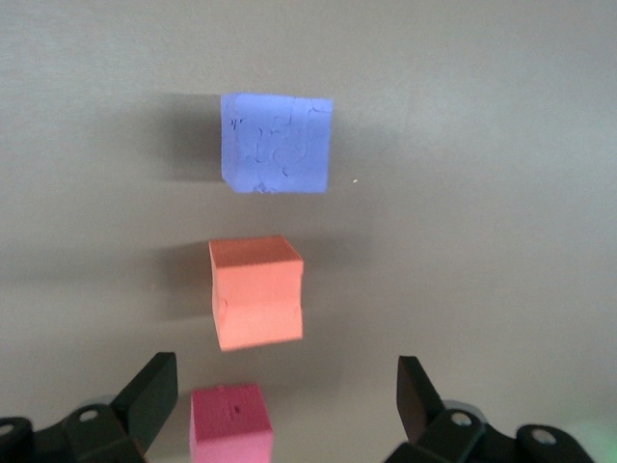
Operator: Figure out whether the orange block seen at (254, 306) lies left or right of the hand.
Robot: left
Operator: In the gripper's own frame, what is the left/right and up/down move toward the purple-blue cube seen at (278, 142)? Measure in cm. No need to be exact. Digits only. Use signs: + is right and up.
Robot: -1, 11
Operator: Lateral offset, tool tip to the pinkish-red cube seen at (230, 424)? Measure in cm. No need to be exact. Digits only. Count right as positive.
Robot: -5
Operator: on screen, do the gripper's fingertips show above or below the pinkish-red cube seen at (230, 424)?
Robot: above
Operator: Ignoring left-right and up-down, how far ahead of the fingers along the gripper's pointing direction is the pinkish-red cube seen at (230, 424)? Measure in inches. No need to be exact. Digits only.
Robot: 5
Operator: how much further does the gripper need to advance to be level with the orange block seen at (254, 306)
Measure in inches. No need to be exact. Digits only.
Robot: 4
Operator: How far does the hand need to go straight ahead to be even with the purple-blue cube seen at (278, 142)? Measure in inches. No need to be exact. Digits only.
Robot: 3
